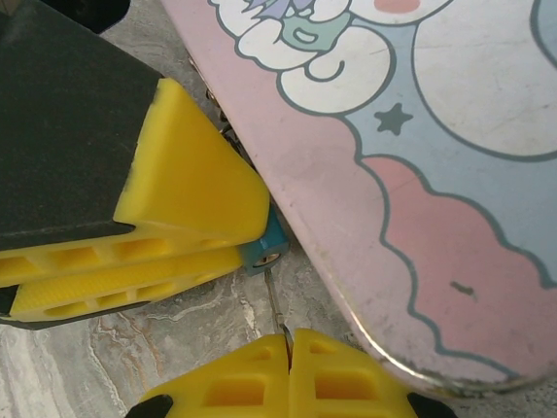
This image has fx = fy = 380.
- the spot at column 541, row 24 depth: 2.6 in
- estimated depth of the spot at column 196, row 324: 5.4 in
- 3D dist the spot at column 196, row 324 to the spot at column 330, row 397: 2.9 in
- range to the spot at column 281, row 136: 3.0 in
